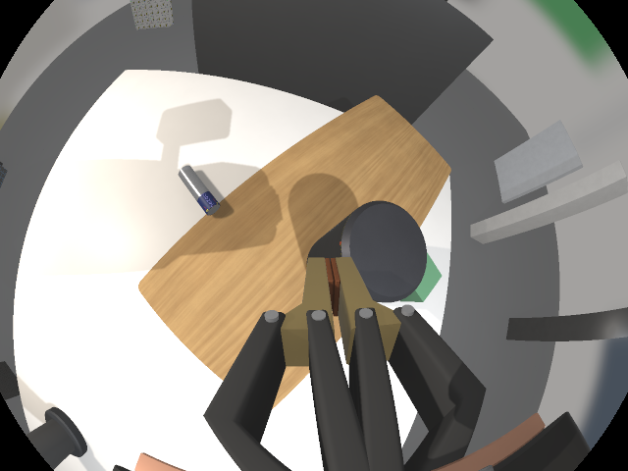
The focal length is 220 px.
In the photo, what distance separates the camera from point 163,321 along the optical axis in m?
0.183

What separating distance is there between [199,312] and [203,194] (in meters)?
0.124

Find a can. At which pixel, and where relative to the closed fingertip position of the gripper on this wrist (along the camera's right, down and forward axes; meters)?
[379, 249], offset (0.035, -0.012, 0.025)

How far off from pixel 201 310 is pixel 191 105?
284mm

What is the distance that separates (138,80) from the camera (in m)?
0.235

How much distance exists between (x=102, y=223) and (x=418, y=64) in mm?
684

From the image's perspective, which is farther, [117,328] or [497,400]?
[497,400]

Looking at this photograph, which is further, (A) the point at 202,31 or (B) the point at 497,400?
(B) the point at 497,400

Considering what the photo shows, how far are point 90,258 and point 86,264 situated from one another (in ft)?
0.035

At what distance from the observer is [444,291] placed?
280mm

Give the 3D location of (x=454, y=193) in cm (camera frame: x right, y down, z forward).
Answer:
(106.5, -31.5, 139.4)

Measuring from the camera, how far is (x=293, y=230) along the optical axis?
0.801 feet

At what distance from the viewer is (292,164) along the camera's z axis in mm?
264

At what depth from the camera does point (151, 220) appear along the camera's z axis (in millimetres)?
203

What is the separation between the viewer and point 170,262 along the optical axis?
200 millimetres

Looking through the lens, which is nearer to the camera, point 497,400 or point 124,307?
point 124,307

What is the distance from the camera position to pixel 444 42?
11.34 inches

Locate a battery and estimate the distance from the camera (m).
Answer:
(198, 190), 0.208 m

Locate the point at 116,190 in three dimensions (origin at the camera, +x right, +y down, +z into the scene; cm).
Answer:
(-25.5, -5.8, 19.6)
